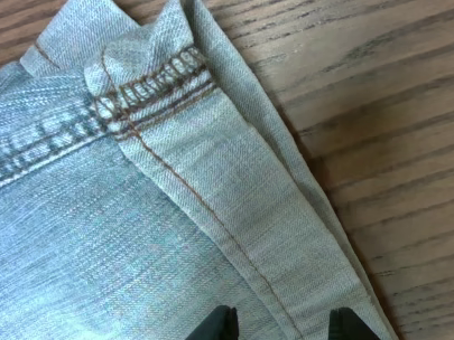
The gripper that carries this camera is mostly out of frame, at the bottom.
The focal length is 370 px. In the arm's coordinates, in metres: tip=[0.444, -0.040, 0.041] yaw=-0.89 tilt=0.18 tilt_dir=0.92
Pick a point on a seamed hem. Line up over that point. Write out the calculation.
Seamed hem: at (150, 77)
Where the gripper would land: (286, 257)
Gap right in the image ~ -0.045 m
Gap up in the image ~ 0.065 m
Image right, in the arm's axes = (cos(yaw), sin(yaw)) = (cos(-0.89), sin(-0.89)) = (0.629, -0.777)
Image up, in the arm's axes = (-sin(yaw), cos(yaw)) = (0.777, 0.629)
Move = gap right * image right + gap up * image up = -0.045 * (0.629, -0.777) + 0.065 * (0.777, 0.629) = (0.022, 0.076) m
Goal = tip + move = (0.444, -0.040) + (0.022, 0.076) = (0.466, 0.036) m
Distance to move = sqrt(0.022**2 + 0.076**2) = 0.079 m
Already lined up (within 0.02 m)? 0.079 >= 0.02, so no
